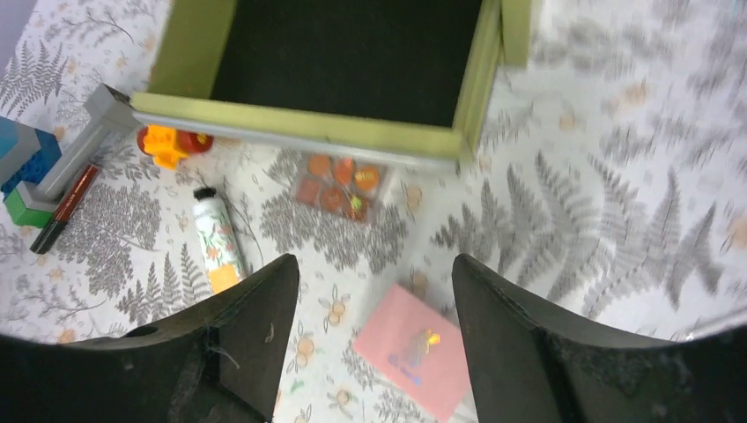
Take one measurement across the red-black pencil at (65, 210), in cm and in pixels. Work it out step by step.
Physical size ≈ 10.3 cm
Edges: (37, 253), (95, 165)
Size in the image = √((95 − 37)² + (253 − 165)²) = 105 px
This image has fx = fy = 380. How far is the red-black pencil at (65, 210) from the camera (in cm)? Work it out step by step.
Depth = focal length × physical size ÷ size in the image = 380 × 10.3 ÷ 105 = 37.3 cm
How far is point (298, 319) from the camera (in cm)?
27.5
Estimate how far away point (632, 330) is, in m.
0.209
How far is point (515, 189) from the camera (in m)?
0.244
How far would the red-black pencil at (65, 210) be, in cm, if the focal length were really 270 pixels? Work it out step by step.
Depth = focal length × physical size ÷ size in the image = 270 × 10.3 ÷ 105 = 26.5 cm
